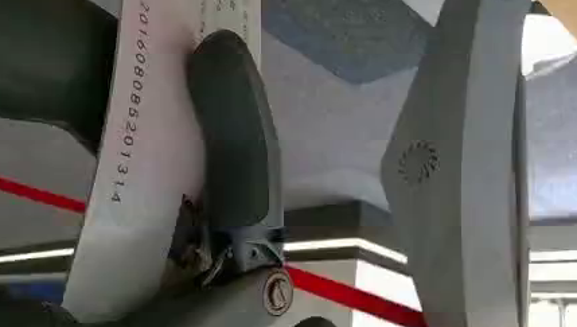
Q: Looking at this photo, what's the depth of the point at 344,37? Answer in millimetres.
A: 1722 mm from the camera.
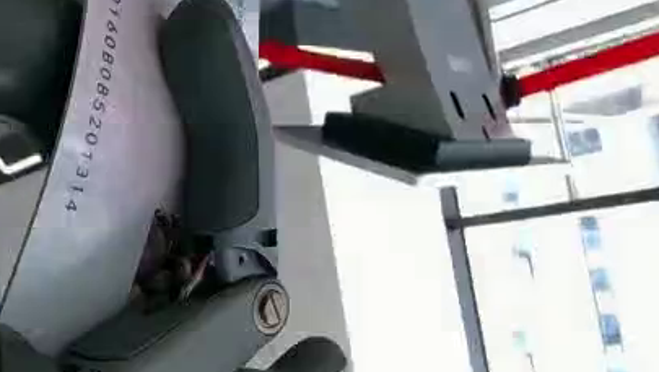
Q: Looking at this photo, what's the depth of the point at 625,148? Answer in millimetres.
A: 3569 mm from the camera.
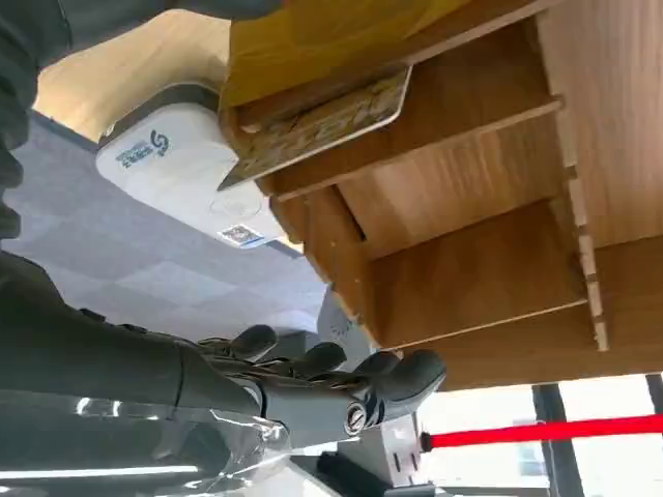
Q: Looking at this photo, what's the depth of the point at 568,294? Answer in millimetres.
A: 188 mm from the camera.
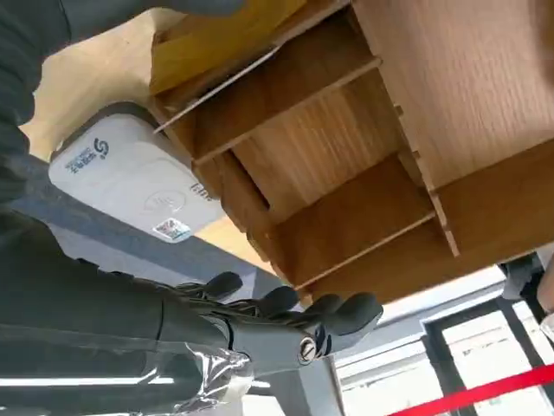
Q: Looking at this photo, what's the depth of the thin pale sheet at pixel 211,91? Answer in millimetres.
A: 174 mm from the camera.
